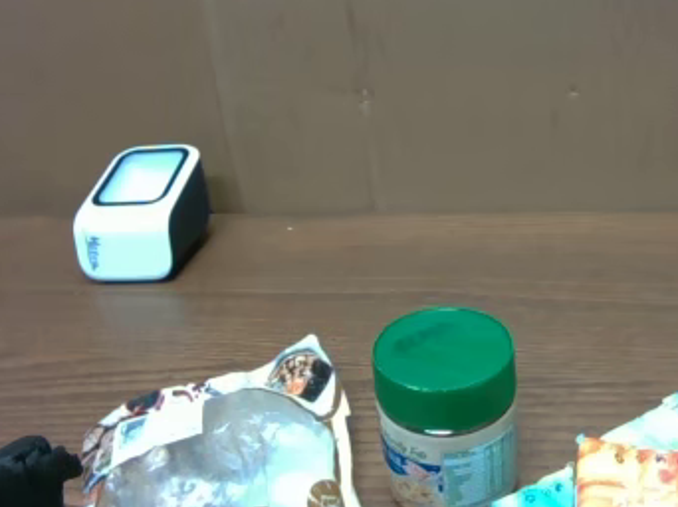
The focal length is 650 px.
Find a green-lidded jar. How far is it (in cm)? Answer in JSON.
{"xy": [443, 355], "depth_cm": 29.2}
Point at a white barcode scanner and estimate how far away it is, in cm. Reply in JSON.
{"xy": [139, 226], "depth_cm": 54.3}
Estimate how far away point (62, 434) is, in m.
0.392
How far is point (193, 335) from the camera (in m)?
0.482
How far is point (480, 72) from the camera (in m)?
0.579
